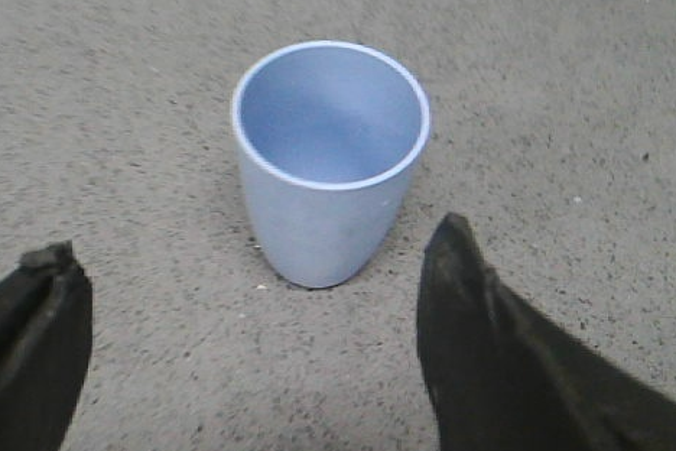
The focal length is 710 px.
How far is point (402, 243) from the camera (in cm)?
36.6
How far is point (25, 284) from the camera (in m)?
0.093
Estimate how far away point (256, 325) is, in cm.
33.9
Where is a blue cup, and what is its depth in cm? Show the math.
Location: (331, 114)
Edges: (318, 40), (356, 273)
Size in the image = sqrt((356 - 318)**2 + (273 - 40)**2) = 236 px
True size ~ 11.0 cm
Depth = focal length * true size / size in the image = 710 * 11.0 / 236 = 33.1 cm
